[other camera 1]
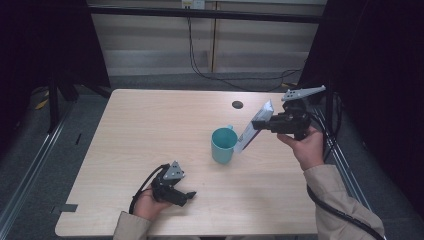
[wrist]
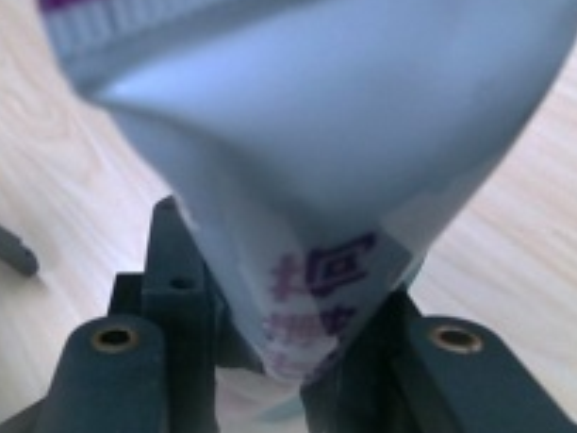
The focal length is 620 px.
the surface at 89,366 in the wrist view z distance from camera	66 millimetres
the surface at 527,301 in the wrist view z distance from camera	340 millimetres
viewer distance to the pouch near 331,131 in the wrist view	47 millimetres
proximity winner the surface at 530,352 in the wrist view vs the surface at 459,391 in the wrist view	the surface at 459,391 in the wrist view
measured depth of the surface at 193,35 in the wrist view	40 millimetres
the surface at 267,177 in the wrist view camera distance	47 millimetres
